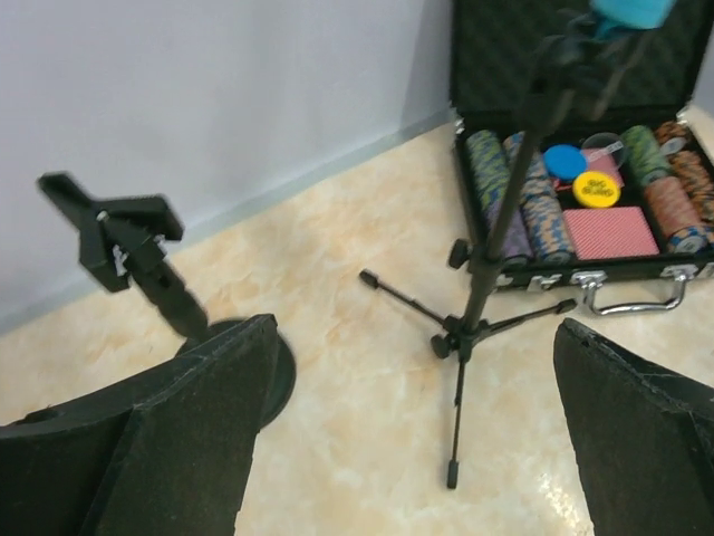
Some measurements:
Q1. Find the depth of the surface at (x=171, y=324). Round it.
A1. 33 cm.

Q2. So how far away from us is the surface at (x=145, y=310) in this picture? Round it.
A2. 49 cm.

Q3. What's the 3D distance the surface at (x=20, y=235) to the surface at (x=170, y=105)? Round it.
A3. 18 cm.

